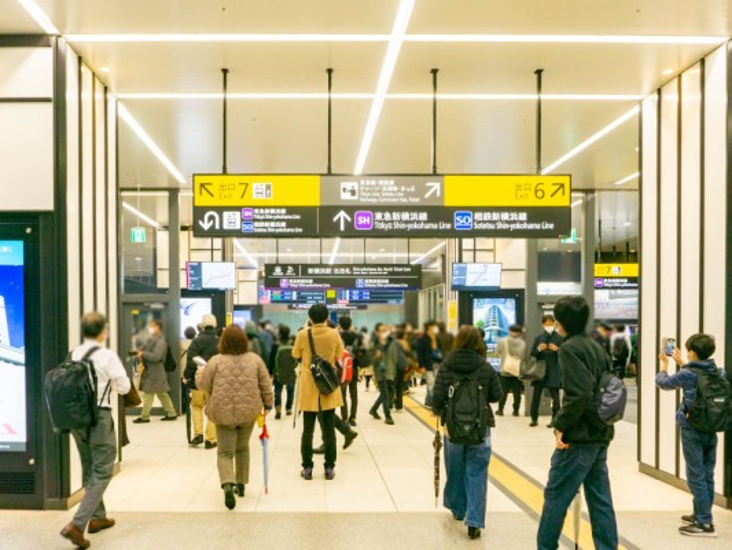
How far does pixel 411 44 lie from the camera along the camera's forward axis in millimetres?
5656

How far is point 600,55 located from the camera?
593 cm

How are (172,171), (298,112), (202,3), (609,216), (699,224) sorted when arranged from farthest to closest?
(609,216), (172,171), (298,112), (699,224), (202,3)

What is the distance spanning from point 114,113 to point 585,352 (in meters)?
5.26

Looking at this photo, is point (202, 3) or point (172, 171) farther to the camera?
point (172, 171)

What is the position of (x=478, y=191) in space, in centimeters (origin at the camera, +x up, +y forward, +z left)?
(76, 640, -103)

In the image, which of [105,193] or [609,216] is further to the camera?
[609,216]

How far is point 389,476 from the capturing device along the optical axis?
6.69m

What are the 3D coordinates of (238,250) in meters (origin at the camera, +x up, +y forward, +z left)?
(0.71, 20.59, 3.75)

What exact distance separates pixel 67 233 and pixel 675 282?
5.20 metres

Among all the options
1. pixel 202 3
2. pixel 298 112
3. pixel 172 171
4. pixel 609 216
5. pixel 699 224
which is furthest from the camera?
pixel 609 216

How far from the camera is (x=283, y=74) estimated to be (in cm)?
637

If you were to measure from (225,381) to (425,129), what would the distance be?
13.5ft

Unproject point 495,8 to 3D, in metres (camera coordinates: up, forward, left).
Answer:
(1.92, 5.03, -0.93)

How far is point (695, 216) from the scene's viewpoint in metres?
5.99

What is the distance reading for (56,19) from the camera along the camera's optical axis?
205 inches

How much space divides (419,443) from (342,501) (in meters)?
3.03

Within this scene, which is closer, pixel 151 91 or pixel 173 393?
pixel 151 91

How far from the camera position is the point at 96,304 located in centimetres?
616

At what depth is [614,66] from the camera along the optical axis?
20.2 feet

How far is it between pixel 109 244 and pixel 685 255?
5277 mm

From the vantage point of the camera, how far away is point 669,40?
5.61m

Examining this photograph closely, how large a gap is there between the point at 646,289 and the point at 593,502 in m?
3.44
